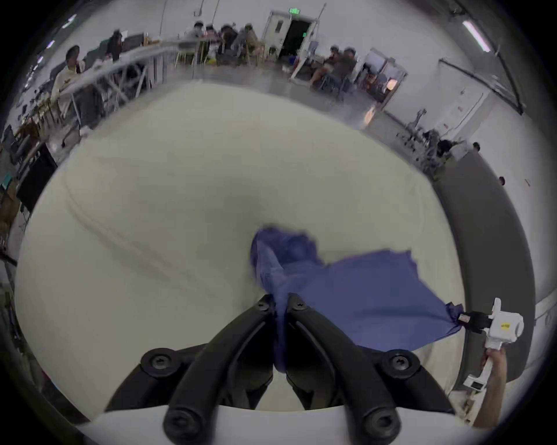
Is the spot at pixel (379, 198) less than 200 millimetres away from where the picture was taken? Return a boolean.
False

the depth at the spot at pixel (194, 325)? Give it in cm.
Approximately 21.3 centimetres

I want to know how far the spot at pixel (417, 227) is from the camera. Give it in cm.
Approximately 52.6 centimetres

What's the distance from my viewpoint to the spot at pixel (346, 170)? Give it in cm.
Approximately 53.4 centimetres

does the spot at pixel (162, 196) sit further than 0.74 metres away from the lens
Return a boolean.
False

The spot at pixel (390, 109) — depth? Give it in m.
Approximately 4.588 metres

